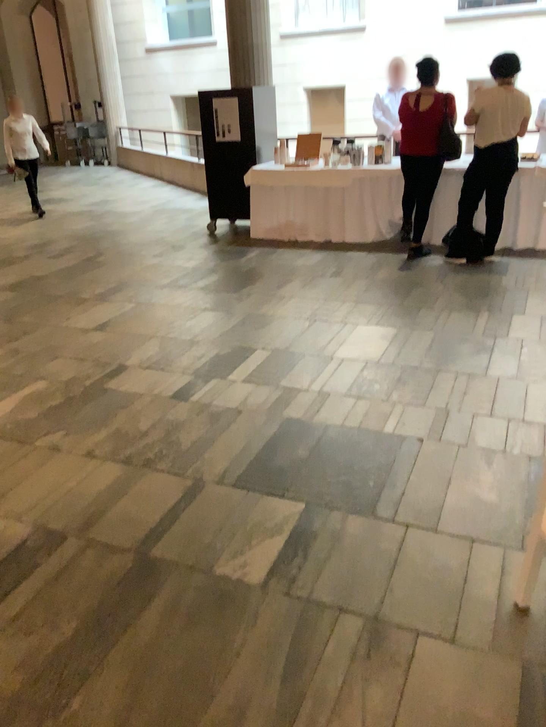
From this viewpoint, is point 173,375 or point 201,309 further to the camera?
point 201,309

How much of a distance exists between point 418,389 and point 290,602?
1.58 metres

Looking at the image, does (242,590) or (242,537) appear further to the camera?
(242,537)

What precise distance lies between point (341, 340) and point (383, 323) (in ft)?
1.36

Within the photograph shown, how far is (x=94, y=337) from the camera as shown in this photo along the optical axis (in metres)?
4.10

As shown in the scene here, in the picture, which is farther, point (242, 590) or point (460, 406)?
point (460, 406)

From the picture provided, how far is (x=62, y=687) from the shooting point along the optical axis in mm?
1659

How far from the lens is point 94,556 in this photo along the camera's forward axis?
213 centimetres

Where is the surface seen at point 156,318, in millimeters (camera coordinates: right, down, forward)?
(-859, -316, 4418)

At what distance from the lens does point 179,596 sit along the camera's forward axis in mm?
1940

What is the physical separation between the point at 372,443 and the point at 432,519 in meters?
0.56

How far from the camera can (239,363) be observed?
361cm

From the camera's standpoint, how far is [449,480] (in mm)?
2426

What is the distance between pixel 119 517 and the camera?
232cm

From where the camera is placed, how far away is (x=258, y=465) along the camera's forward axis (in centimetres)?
259

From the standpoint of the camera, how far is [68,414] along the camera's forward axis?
3104 millimetres

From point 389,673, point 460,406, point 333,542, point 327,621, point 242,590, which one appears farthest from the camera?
point 460,406

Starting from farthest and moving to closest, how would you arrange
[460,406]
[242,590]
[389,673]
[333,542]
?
1. [460,406]
2. [333,542]
3. [242,590]
4. [389,673]

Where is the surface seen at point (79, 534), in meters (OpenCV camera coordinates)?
(-0.72, 0.64, 2.24)

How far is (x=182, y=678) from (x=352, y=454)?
1.23 metres

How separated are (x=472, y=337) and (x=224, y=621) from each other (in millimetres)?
2565

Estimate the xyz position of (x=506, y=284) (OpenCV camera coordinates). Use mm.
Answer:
(1835, -613, 4789)

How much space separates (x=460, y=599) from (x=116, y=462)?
153cm
